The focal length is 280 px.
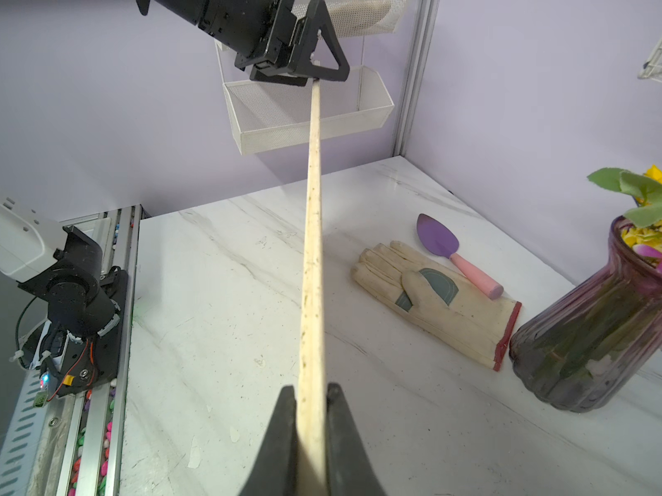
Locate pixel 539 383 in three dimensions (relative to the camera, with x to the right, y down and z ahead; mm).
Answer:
(253, 154, 367)

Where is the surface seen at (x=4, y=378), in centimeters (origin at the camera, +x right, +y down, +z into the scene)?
(-45.5, 17.0, 35.1)

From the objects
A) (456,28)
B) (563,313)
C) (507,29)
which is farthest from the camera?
(456,28)

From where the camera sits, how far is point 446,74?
663 millimetres

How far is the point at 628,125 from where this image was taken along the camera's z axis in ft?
1.398

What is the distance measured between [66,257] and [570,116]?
753mm

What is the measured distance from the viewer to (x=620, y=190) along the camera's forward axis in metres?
0.277

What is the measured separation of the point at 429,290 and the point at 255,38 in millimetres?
403

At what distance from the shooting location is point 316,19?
260 millimetres

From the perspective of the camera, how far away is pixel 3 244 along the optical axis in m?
0.266

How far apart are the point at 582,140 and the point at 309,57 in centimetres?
46.6

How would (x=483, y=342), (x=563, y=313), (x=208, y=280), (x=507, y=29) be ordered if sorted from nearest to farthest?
(x=563, y=313)
(x=483, y=342)
(x=208, y=280)
(x=507, y=29)

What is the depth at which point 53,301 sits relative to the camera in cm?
31.8

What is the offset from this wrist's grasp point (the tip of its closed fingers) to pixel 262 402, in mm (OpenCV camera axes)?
(-82, 136, 259)

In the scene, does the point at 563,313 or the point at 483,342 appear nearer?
the point at 563,313

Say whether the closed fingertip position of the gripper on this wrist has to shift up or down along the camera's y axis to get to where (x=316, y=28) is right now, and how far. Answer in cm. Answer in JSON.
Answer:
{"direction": "up", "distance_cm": 24.6}

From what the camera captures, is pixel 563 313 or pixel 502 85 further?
pixel 502 85

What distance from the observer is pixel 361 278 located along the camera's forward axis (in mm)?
484

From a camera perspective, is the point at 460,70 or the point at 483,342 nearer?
the point at 483,342

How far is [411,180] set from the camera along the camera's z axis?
0.736 m

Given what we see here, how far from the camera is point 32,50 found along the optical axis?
40.8 cm

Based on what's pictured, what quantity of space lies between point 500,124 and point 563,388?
45.3 cm

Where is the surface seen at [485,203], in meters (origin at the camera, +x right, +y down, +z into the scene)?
(0.343, -0.095, 0.656)

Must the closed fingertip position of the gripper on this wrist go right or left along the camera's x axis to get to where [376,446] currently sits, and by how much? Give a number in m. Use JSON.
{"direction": "right", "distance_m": 0.059}

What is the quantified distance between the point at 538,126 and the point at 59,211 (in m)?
0.981

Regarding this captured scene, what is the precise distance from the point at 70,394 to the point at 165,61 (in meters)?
0.537

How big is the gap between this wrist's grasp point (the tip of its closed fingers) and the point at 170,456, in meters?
0.328
